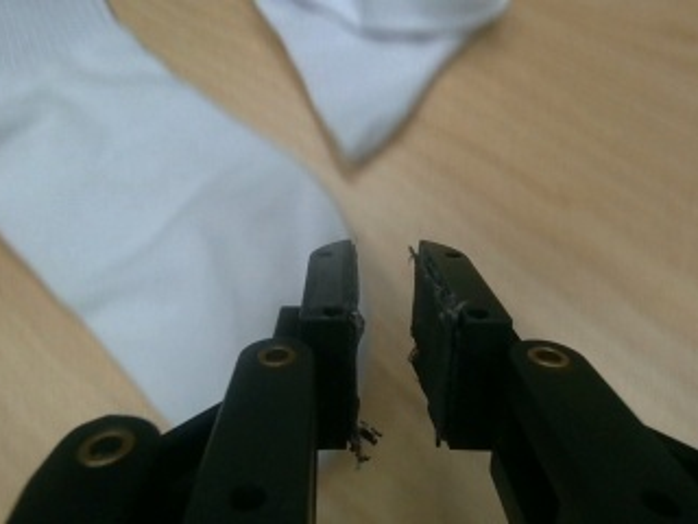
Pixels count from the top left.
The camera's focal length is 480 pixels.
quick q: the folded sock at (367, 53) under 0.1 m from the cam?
No
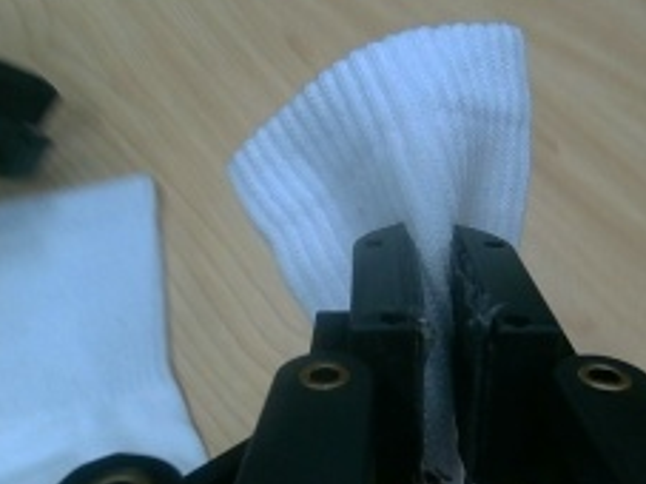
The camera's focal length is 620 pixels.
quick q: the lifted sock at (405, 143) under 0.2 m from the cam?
Yes
